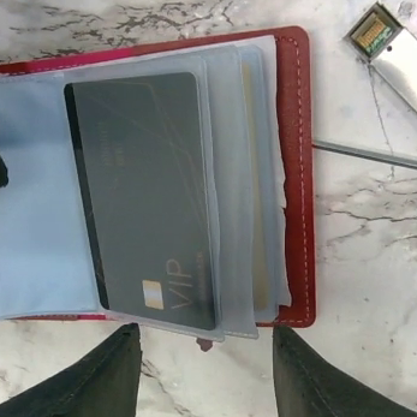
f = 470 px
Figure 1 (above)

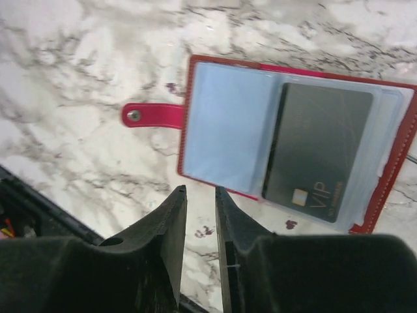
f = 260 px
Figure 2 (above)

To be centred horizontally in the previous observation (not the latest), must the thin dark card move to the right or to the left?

Right

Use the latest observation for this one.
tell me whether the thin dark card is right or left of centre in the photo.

Right

